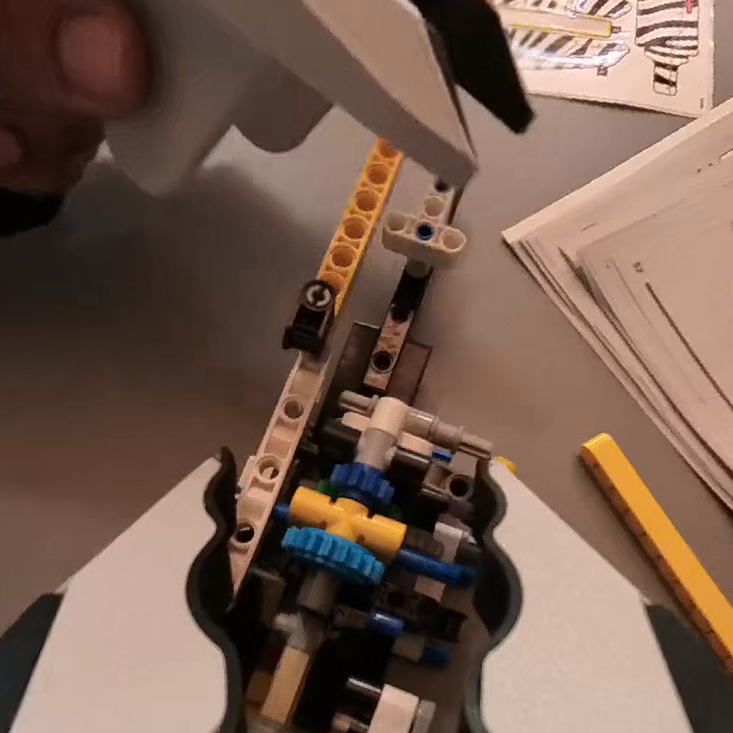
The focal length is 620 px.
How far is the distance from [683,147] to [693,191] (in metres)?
0.019

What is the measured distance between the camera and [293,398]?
0.482ft

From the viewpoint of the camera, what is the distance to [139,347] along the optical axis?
20.1 cm

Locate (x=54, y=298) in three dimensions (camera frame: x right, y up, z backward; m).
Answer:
(-0.100, 0.018, -0.208)

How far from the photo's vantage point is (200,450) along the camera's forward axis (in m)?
0.186

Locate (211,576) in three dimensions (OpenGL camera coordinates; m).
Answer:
(-0.025, -0.034, -0.094)

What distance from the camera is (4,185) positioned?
178 millimetres

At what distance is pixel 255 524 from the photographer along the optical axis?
13.1 centimetres

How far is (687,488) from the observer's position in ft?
0.614

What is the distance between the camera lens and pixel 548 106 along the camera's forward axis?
0.254 metres

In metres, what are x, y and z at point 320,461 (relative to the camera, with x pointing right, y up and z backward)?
(-0.011, -0.025, -0.152)

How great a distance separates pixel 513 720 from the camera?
0.214 ft

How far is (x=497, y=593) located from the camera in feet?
0.321
